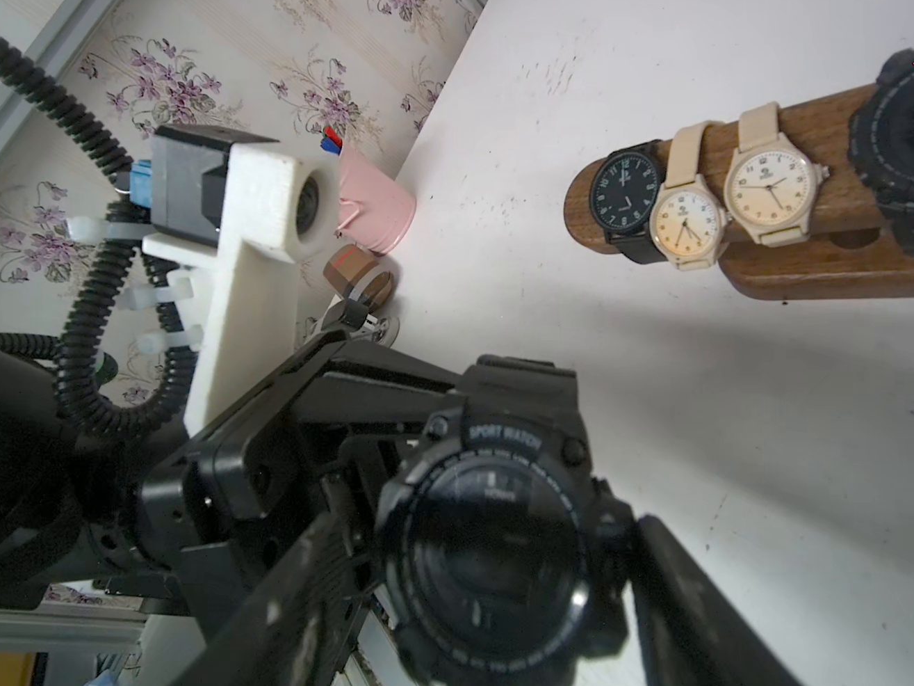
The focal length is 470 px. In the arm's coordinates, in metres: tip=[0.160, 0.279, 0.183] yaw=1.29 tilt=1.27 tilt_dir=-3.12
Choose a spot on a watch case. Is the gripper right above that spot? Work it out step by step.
Watch case: pixel (493, 546)
Spot straight below the gripper: (482, 541)
Offset right in the image ~ 0.005 m
Offset up in the image ~ -0.002 m
Image right, in the arm's axes = (cos(yaw), sin(yaw)) = (cos(1.29), sin(1.29)) = (0.277, 0.961)
Image up, in the arm's axes = (-sin(yaw), cos(yaw)) = (-0.961, 0.277)
Move = offset right * image right + offset up * image up = 0.005 * (0.277, 0.961) + (-0.002) * (-0.961, 0.277) = (0.003, 0.004) m
Goal = tip + move = (0.160, 0.279) + (0.003, 0.004) = (0.163, 0.283) m
Length of the move = sqrt(0.003**2 + 0.004**2) = 0.005 m
Lined up (within 0.02 m)? 0.005 < 0.02, so yes
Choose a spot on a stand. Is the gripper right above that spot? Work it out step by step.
Stand: pixel (817, 120)
Spot straight below the gripper: (482, 541)
Offset right in the image ~ 0.096 m
Offset up in the image ~ 0.145 m
Image right, in the arm's axes = (cos(yaw), sin(yaw)) = (cos(1.29), sin(1.29)) = (0.277, 0.961)
Image up, in the arm's axes = (-sin(yaw), cos(yaw)) = (-0.961, 0.277)
Move = offset right * image right + offset up * image up = 0.096 * (0.277, 0.961) + 0.145 * (-0.961, 0.277) = (-0.113, 0.132) m
Goal = tip + move = (0.160, 0.279) + (-0.113, 0.132) = (0.047, 0.411) m
Length of the move = sqrt((-0.113)**2 + 0.132**2) = 0.174 m
Lined up (within 0.02 m)? 0.174 >= 0.02, so no
